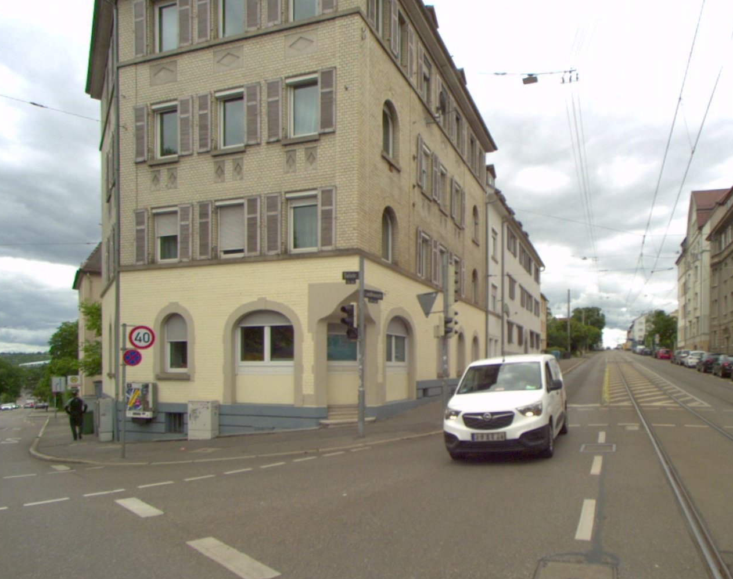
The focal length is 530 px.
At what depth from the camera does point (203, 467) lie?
443 inches

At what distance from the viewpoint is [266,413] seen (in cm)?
1448

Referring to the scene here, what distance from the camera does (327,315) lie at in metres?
14.1

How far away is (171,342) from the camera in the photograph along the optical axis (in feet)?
54.0

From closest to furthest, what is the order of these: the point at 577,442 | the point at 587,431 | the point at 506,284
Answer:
the point at 577,442 < the point at 587,431 < the point at 506,284

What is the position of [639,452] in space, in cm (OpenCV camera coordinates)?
(516, 304, 908)

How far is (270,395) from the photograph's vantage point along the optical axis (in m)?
14.8

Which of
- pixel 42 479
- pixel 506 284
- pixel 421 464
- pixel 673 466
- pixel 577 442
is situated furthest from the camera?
pixel 506 284

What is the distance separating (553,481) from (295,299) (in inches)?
350

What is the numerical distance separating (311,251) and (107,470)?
7.34 m

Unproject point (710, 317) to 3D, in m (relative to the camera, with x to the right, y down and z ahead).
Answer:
(39.98, 3.01, 57.15)

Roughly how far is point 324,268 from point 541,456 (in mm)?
7796

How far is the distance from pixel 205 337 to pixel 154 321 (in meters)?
1.93

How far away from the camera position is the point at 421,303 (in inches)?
606

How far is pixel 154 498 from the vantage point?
809 centimetres

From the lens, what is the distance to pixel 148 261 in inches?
665

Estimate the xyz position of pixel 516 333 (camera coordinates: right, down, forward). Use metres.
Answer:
(10.06, 2.91, 34.09)

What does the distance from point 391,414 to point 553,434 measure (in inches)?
285

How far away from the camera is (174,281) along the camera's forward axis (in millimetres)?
16391

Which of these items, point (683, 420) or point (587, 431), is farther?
point (683, 420)

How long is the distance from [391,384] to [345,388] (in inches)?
72.8

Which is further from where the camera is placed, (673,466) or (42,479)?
(42,479)

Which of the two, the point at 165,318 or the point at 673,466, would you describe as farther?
the point at 165,318
